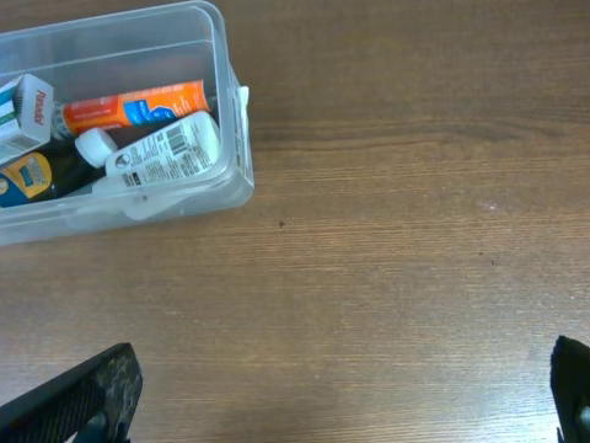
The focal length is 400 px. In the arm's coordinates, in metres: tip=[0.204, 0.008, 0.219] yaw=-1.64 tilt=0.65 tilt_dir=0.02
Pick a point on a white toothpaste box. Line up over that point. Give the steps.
White toothpaste box: pixel (1, 127)
Where the gripper would land: (348, 326)
Offset right in the picture ≈ -0.265 m
Offset up in the picture ≈ 0.146 m
Picture right, in the arm's axes = (cos(yaw), sin(yaw)) = (cos(-1.64), sin(-1.64)) = (-0.069, -0.998)
Picture up, in the arm's axes = (-sin(yaw), cos(yaw)) = (0.998, -0.069)
Move = offset right × picture right + offset up × picture up = -0.265 × (-0.069, -0.998) + 0.146 × (0.998, -0.069) = (0.164, 0.254) m
New position = tip + move = (0.204, 0.008) + (0.164, 0.254) = (0.368, 0.262) m
Distance to move = √(0.164² + 0.254²) = 0.302 m
Lined up already (within 0.02 m)? 0.302 ≥ 0.02, so no
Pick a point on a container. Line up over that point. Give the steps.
Container: pixel (154, 47)
Where the gripper would land: (348, 326)
Offset right in the picture ≈ -0.149 m
Offset up in the picture ≈ 0.208 m
Picture right, in the arm's axes = (cos(yaw), sin(yaw)) = (cos(-1.64), sin(-1.64)) = (-0.069, -0.998)
Picture up, in the arm's axes = (-sin(yaw), cos(yaw)) = (0.998, -0.069)
Move = offset right × picture right + offset up × picture up = -0.149 × (-0.069, -0.998) + 0.208 × (0.998, -0.069) = (0.218, 0.134) m
New position = tip + move = (0.204, 0.008) + (0.218, 0.134) = (0.422, 0.142) m
Distance to move = √(0.218² + 0.134²) = 0.256 m
Lined up already (within 0.02 m)? 0.256 ≥ 0.02, so no
